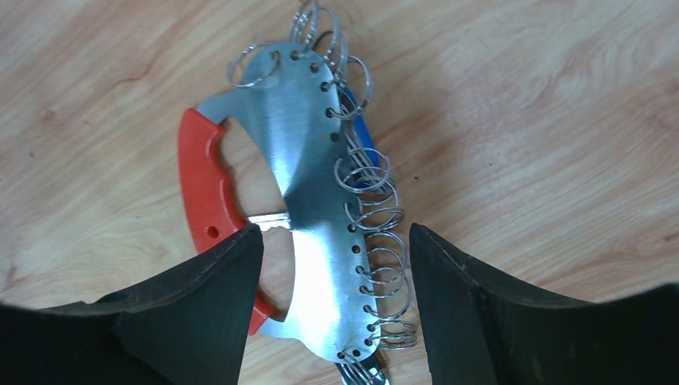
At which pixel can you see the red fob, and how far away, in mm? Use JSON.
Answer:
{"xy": [200, 177], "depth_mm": 166}

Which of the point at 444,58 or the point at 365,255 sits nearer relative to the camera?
the point at 444,58

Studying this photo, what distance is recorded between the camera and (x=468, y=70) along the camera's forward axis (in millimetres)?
136

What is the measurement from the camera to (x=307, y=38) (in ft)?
0.47

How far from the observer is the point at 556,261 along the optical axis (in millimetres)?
148

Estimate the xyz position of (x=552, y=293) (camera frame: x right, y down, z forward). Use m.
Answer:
(0.048, 0.023, 0.075)

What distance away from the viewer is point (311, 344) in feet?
0.58

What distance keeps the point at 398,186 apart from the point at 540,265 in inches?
2.81

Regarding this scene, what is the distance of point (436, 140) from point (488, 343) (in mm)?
92

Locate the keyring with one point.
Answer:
(297, 153)

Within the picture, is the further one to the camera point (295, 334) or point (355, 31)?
point (295, 334)

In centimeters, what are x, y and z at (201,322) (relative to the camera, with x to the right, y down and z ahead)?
(-3.3, 3.2, 8.4)

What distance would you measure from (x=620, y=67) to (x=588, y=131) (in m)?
0.02

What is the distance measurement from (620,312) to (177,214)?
7.08 inches

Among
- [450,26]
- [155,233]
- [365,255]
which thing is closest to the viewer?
[450,26]

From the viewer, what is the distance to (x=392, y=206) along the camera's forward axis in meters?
0.15

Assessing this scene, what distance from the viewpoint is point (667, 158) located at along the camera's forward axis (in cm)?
13.1

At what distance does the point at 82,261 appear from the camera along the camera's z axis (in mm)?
197

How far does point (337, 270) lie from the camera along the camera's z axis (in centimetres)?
16.4
